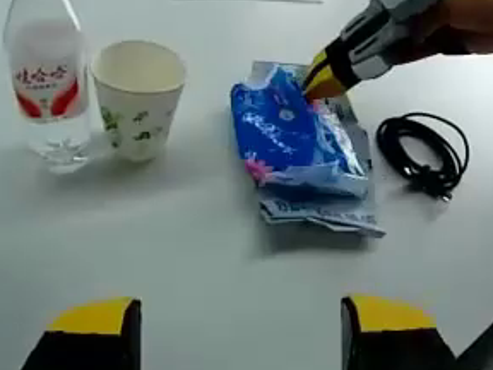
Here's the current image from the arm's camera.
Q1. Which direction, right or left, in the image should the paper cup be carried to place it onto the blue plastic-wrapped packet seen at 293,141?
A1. Right

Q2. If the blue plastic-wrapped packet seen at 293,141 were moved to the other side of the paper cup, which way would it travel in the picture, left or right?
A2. Left

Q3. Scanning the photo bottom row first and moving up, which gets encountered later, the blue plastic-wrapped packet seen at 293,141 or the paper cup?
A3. The paper cup

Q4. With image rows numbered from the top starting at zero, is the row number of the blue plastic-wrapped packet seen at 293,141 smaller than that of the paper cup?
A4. No

